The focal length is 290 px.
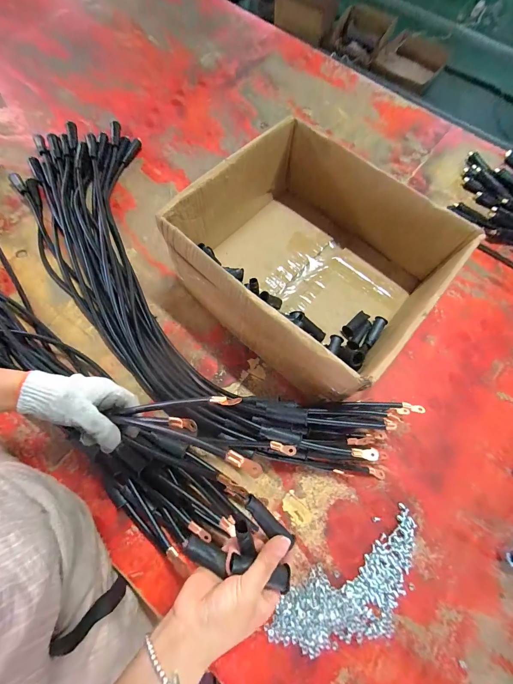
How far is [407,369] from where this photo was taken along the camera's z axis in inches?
22.14

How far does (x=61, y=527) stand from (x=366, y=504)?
1.393 ft

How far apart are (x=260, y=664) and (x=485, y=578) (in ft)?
1.16

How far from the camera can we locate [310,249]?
2.040 ft

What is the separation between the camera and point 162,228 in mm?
453

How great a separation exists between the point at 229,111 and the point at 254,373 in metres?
0.74

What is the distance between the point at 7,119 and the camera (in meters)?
0.74

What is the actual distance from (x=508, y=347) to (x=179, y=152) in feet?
2.79

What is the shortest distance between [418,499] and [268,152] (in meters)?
0.67

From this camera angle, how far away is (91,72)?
870 millimetres

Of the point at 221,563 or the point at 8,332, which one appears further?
the point at 8,332

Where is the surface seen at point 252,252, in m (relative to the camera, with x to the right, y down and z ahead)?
(-0.009, -0.187, 0.614)

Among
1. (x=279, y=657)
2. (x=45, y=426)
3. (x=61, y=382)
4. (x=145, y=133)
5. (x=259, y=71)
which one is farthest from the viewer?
(x=259, y=71)

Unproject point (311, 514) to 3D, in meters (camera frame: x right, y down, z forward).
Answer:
(0.087, 0.273, 0.463)

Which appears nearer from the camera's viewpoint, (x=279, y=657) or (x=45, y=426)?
(x=279, y=657)

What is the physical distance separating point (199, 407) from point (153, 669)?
27.2cm

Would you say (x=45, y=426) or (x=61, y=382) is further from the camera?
(x=45, y=426)

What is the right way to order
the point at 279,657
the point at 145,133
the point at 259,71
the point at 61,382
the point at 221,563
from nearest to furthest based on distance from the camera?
the point at 221,563
the point at 61,382
the point at 279,657
the point at 145,133
the point at 259,71

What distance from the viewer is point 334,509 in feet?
1.55

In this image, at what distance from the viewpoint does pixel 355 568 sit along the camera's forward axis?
44.0 cm

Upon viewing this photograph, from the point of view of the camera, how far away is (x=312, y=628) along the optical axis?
1.344ft

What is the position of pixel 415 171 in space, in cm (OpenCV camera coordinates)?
(39.9, -42.9, 73.4)

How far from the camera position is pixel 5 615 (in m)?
0.15
